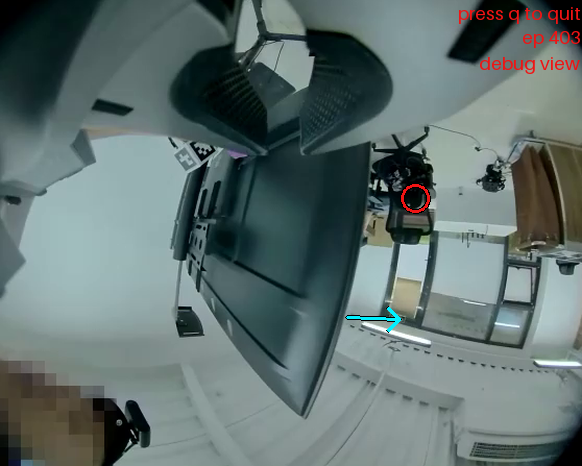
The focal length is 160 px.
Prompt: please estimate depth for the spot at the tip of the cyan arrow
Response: 3.07 m.

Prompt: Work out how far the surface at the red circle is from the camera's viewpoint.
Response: 1.43 m.

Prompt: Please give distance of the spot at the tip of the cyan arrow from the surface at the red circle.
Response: 3.22 m.

